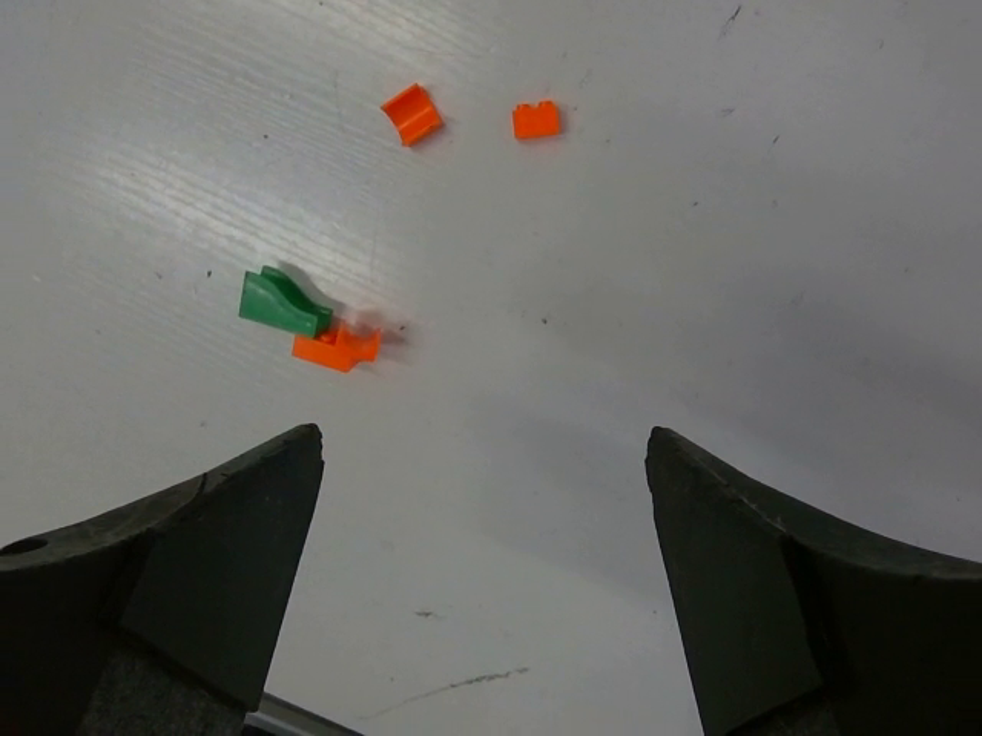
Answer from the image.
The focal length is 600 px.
Would the curved orange lego at pixel (335, 348) have to move leftward in the picture to reach its centre? -> No.
If the curved orange lego at pixel (335, 348) is the target, which direction of camera turn would worsen the aim, right or left? -> Right.
